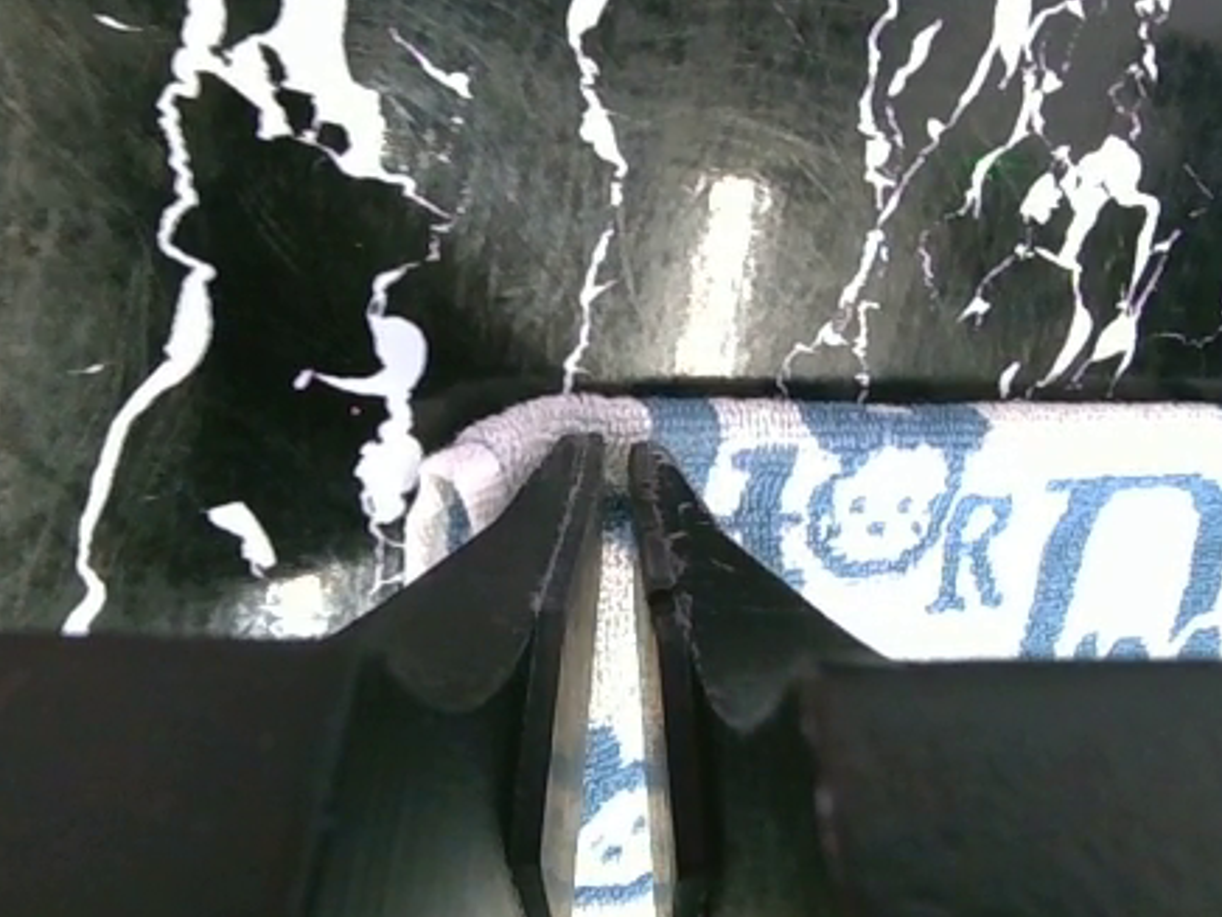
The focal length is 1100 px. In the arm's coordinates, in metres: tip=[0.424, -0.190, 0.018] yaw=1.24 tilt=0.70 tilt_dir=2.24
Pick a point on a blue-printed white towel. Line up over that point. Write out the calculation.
Blue-printed white towel: at (945, 528)
Going straight down, the gripper lands at: (609, 471)
Error right in the picture: about 0.057 m
Error up in the picture: about -0.018 m
Picture right, in the arm's axes = (cos(yaw), sin(yaw)) = (cos(1.24), sin(1.24)) = (0.325, 0.946)
Picture up, in the arm's axes = (-sin(yaw), cos(yaw)) = (-0.946, 0.325)
Move = error right * picture right + error up * picture up = 0.057 * (0.325, 0.946) + (-0.018) * (-0.946, 0.325) = (0.036, 0.048) m
New position = tip + move = (0.424, -0.190) + (0.036, 0.048) = (0.460, -0.142) m
Distance to move = sqrt(0.036^2 + 0.048^2) = 0.060 m
Lined up before moving (within 0.02 m)? 0.060 >= 0.02, so no
